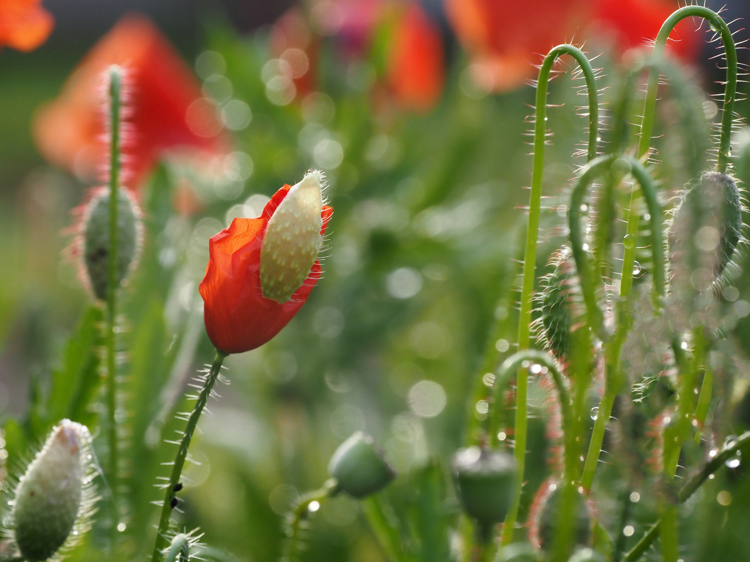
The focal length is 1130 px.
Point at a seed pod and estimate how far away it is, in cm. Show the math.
Pixel: (708, 222)
Opposite edges: (699, 287), (717, 171)
Size in the image = sqrt((717 - 699)**2 + (287 - 171)**2) = 117 px
Real size ~ 1.7 cm
Distance from the camera = focal length * real size / size in the image = 1130 * 1.7 / 117 = 16.4 cm
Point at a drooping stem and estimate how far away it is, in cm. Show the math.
Pixel: (531, 250)
Opposite edges: (501, 543), (565, 44)
Size in the image = sqrt((565 - 501)**2 + (543 - 44)**2) = 503 px
Real size ~ 7.8 cm
Distance from the camera = focal length * real size / size in the image = 1130 * 7.8 / 503 = 17.5 cm
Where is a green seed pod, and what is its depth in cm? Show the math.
Pixel: (102, 240)
Opposite edges: (97, 298), (119, 190)
Size in the image = sqrt((119 - 97)**2 + (298 - 190)**2) = 110 px
Real size ~ 2.1 cm
Distance from the camera = focal length * real size / size in the image = 1130 * 2.1 / 110 = 21.6 cm
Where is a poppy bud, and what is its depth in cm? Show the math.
Pixel: (265, 267)
Opposite edges: (216, 348), (319, 171)
Size in the image = sqrt((319 - 216)**2 + (348 - 171)**2) = 205 px
Real size ~ 3.0 cm
Distance from the camera = focal length * real size / size in the image = 1130 * 3.0 / 205 = 16.5 cm
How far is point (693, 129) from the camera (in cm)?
15.9
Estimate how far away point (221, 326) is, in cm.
16.8
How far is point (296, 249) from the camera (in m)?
0.166
